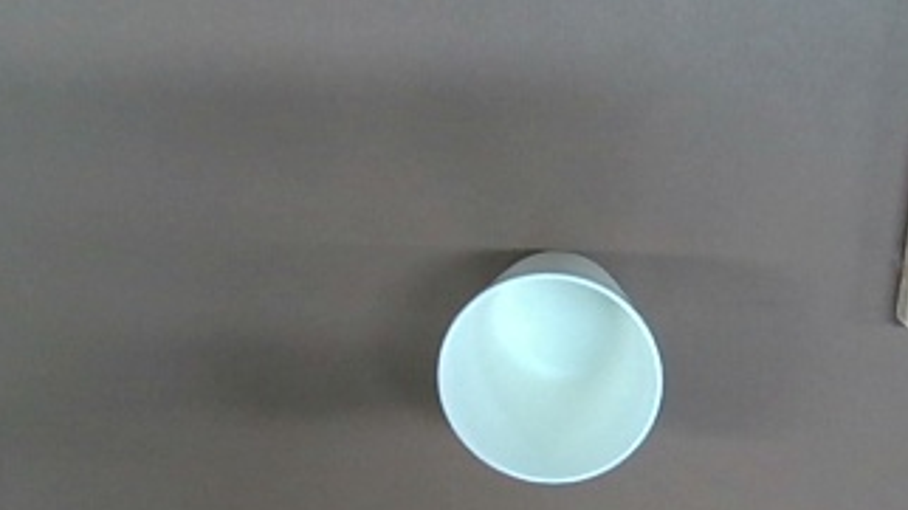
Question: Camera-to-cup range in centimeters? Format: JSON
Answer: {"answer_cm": 44.0}

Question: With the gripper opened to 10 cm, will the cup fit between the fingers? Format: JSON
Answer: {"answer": true}

